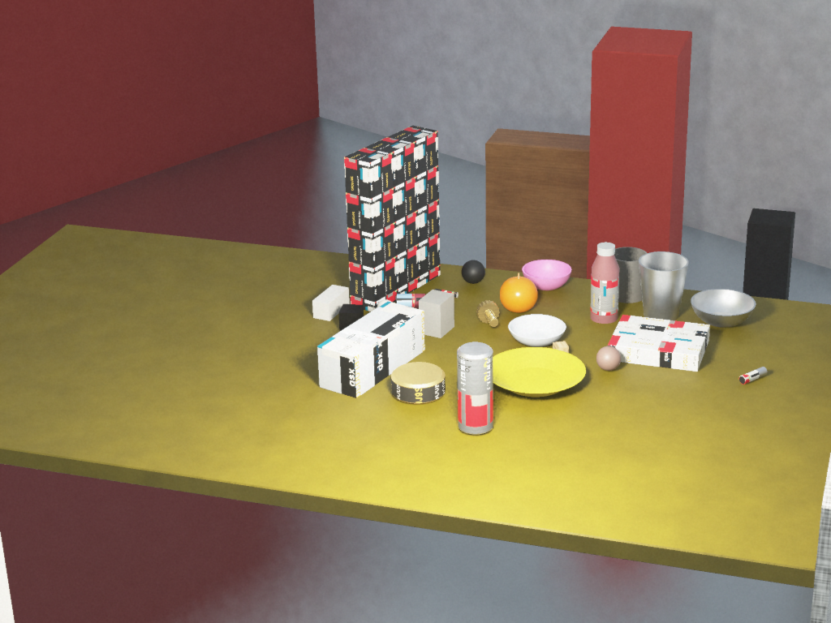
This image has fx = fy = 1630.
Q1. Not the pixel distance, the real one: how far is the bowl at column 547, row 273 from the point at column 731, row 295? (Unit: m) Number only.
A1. 0.34

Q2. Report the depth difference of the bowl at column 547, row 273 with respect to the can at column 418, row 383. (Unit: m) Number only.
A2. 0.42

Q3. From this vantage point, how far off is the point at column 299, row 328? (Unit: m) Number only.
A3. 2.79

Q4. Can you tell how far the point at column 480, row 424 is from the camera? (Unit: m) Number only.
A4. 2.43

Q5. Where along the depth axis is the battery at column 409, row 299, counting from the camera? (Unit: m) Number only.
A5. 2.83

